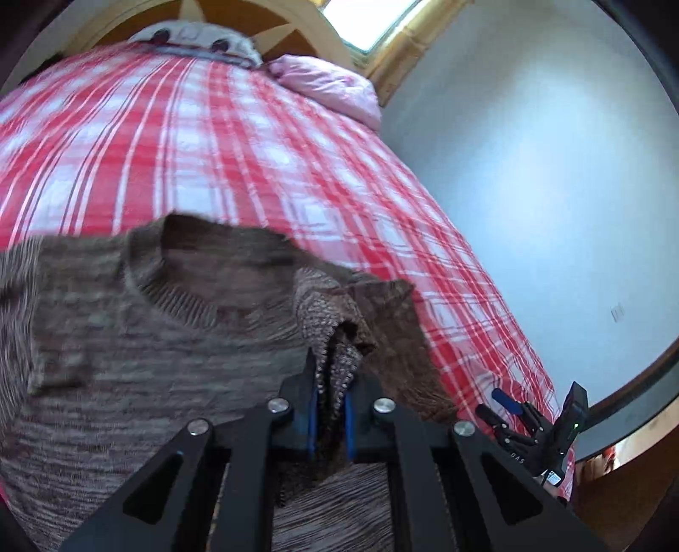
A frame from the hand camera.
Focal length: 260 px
How far from the camera would you say point (311,128) is? Use cm.
=> 60.0 cm.
Distance from camera to the brown knitted sweater @ (149,347): does it exceed 6 cm?
=> Yes.
Is a sleeve in the frame?
=> Yes.
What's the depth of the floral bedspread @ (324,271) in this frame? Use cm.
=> I'd need a view that shows the floral bedspread, and this one doesn't.
